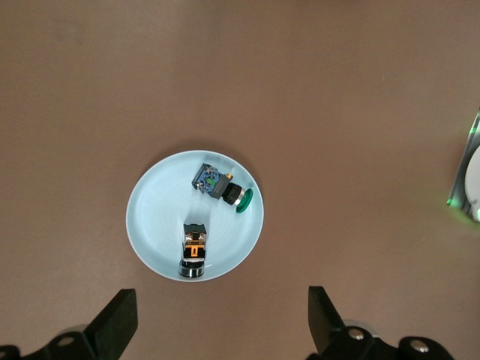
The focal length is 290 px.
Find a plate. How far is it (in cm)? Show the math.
Location: (163, 202)
Opposite edges: (126, 216), (263, 216)
Apparent span = 263 - 126 = 137 px
Real span ≈ 18.5 cm
Depth = focal length * real span / apparent span = 290 * 18.5 / 137 = 39.2 cm
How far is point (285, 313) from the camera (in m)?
0.49
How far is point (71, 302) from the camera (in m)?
0.39
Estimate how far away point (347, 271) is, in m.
0.50
